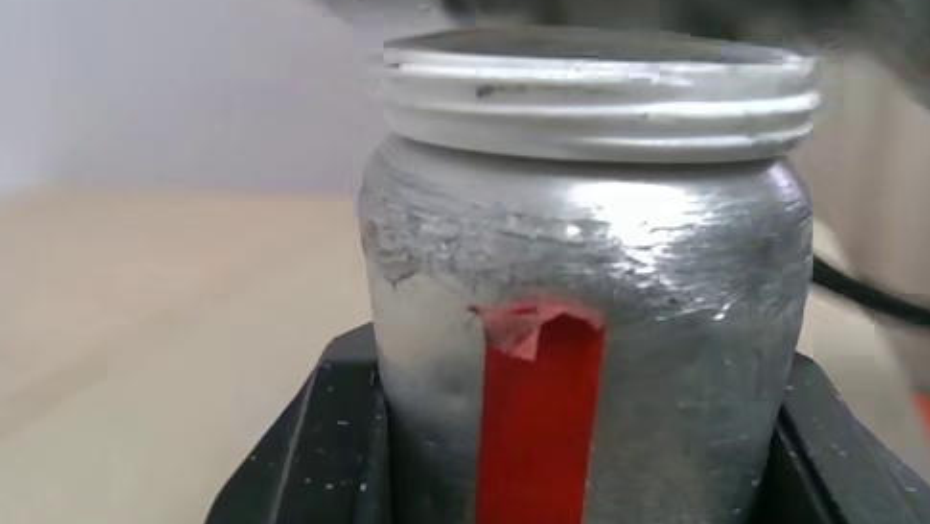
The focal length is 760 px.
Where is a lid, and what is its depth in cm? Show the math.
Pixel: (541, 93)
Edges: (381, 84), (816, 106)
Apparent span = sqrt((816 - 381)^2 + (106 - 84)^2) = 436 px
Physical span: about 3.5 cm
Depth = focal length * physical span / apparent span = 760 * 3.5 / 436 = 6.1 cm
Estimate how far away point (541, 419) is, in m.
0.06
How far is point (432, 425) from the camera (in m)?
0.07
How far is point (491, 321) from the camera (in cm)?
6.0
